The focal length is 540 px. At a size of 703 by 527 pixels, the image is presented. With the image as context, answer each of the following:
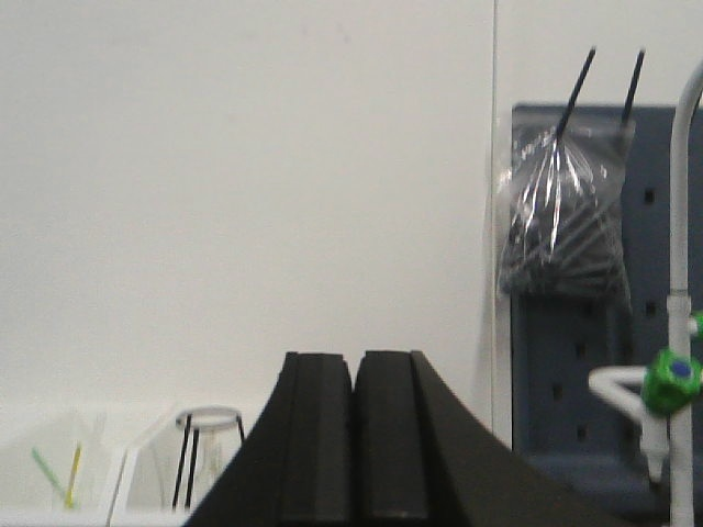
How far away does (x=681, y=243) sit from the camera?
658 mm

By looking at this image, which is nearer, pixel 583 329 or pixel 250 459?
pixel 250 459

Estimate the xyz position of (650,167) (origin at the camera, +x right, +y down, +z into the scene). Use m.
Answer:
(0.442, -0.116, 0.799)

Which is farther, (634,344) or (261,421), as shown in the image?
(634,344)

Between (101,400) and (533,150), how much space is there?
2.382 ft

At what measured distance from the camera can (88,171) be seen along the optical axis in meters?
0.812

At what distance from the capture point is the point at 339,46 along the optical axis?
32.51 inches

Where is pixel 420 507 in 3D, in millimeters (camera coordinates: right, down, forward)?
(10, 35, 74)

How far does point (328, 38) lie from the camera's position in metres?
0.826

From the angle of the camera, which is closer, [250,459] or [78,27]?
[250,459]

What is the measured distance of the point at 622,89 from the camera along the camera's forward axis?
2.703ft

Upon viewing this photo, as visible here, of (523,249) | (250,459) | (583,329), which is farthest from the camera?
(583,329)

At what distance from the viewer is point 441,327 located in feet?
2.680

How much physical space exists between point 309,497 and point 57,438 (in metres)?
0.804

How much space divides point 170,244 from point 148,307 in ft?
0.326

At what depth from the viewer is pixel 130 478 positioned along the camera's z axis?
592 millimetres

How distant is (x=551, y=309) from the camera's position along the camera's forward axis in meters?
0.787

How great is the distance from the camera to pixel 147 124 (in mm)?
816

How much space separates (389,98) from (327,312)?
1.109ft

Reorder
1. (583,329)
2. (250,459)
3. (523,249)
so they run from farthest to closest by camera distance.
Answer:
(583,329), (523,249), (250,459)

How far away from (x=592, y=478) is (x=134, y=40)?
2.921ft

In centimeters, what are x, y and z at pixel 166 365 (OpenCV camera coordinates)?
(-26.8, 17.5, 80.6)

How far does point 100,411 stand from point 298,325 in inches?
12.14
